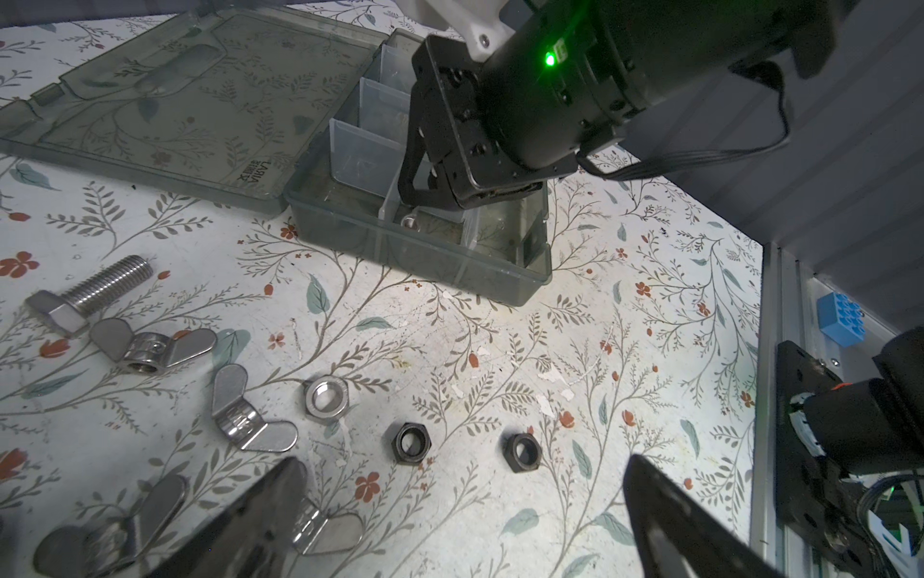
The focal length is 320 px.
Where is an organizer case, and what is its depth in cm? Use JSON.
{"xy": [424, 261], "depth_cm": 24.5}
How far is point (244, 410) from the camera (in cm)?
17.2
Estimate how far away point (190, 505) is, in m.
0.159
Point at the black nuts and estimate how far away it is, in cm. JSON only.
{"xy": [410, 444], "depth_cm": 20.0}
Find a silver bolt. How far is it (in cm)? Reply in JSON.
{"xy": [90, 295], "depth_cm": 17.9}
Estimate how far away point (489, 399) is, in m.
0.232
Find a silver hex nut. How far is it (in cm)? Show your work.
Location: (326, 398)
Endpoints: (305, 398), (348, 398)
Apparent size = 348 − 305 = 43 px
Physical size ≈ 2.4 cm
Depth = focal length × physical size ÷ apparent size = 320 × 2.4 ÷ 43 = 17.9 cm
